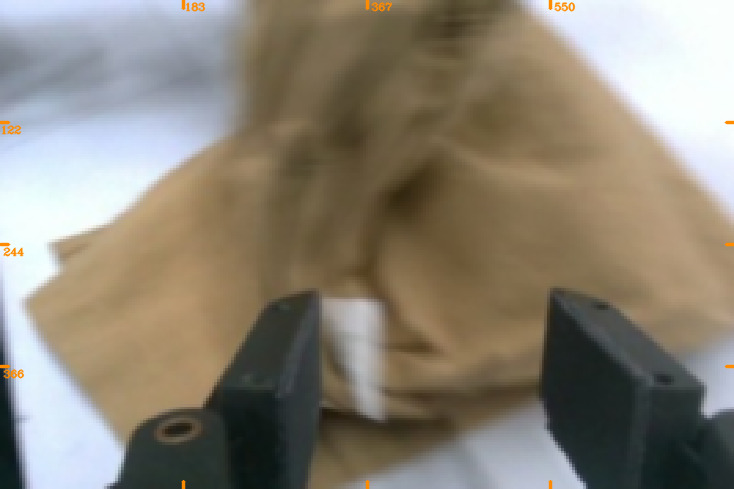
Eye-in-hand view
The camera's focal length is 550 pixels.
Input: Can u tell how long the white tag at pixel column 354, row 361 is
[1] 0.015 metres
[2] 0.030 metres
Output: 2
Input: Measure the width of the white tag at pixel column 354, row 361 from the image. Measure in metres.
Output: 0.013 metres
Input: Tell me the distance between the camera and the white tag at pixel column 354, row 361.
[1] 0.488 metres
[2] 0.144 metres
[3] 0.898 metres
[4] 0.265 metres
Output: 2
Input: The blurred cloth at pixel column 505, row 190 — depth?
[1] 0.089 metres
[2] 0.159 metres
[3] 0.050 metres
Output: 2
